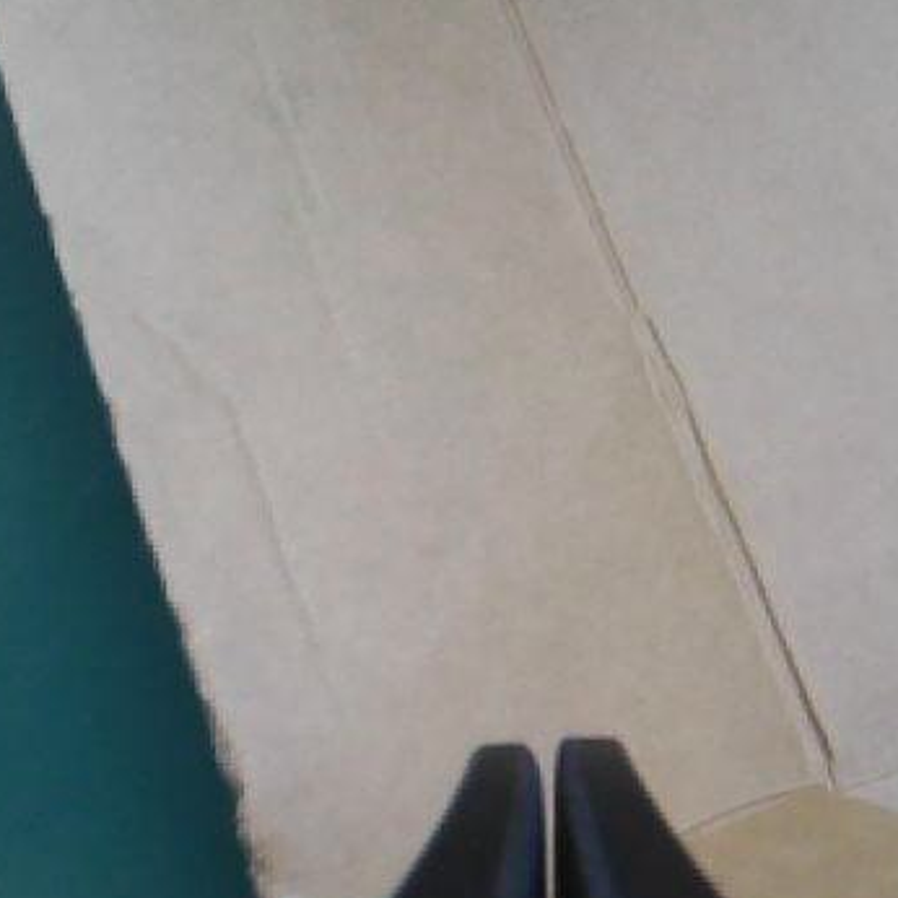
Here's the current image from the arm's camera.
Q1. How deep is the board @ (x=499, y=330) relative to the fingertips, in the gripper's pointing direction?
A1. 0.111 m

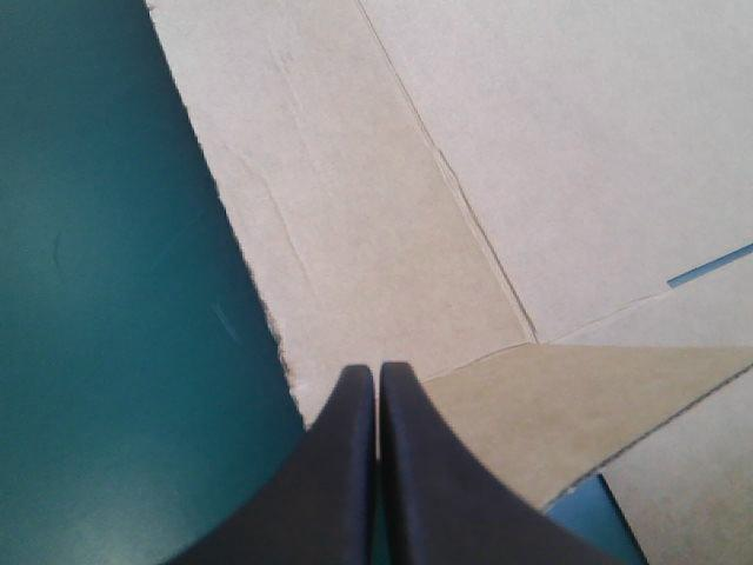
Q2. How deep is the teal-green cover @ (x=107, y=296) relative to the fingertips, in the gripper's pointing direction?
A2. 0.094 m

